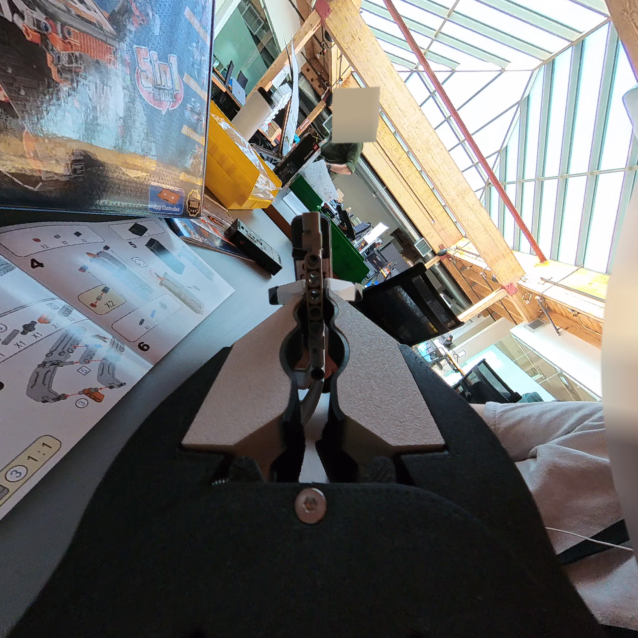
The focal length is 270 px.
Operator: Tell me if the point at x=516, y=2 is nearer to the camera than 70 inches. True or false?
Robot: false
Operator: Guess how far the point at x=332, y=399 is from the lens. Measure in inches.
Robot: 3.0 inches
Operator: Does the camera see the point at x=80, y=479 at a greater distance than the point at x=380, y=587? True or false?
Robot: true
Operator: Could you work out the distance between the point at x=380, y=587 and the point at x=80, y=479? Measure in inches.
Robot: 6.2 inches
